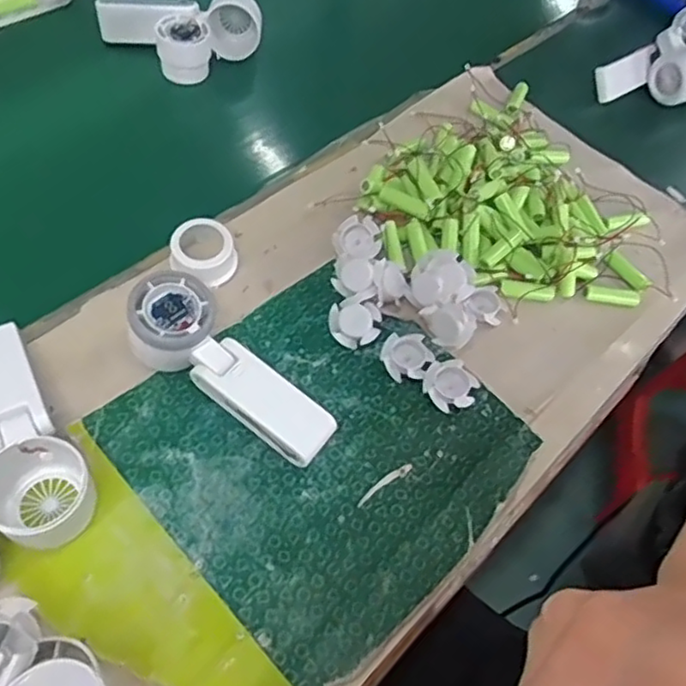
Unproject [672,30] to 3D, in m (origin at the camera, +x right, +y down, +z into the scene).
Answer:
(0.387, -0.367, 0.767)

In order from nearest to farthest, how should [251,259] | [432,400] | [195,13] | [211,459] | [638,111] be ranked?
[211,459], [432,400], [251,259], [195,13], [638,111]

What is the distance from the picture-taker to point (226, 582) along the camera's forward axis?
410 mm

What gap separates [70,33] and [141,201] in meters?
0.185

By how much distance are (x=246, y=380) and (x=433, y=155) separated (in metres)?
0.286

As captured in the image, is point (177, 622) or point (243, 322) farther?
point (243, 322)

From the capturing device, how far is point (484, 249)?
583mm

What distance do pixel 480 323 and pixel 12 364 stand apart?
352 millimetres

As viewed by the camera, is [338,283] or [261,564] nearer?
[261,564]

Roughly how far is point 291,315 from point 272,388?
9.0 cm

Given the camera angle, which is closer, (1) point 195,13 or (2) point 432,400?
(2) point 432,400

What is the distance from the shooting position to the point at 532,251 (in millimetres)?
593

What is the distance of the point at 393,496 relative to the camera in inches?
18.00

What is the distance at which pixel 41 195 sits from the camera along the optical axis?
75.3cm

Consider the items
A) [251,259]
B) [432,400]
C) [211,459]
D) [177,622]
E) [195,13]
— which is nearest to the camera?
[177,622]

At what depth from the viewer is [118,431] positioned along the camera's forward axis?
452mm

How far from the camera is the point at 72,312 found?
50.2 cm

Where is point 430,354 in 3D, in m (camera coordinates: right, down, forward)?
(0.069, 0.009, 0.517)

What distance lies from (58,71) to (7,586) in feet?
1.799

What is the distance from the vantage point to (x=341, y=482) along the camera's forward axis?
0.458 metres

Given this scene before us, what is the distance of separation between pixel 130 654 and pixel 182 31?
0.573 meters

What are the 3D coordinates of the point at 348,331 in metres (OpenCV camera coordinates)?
(0.004, -0.009, 0.513)

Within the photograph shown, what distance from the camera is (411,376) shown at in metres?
0.503
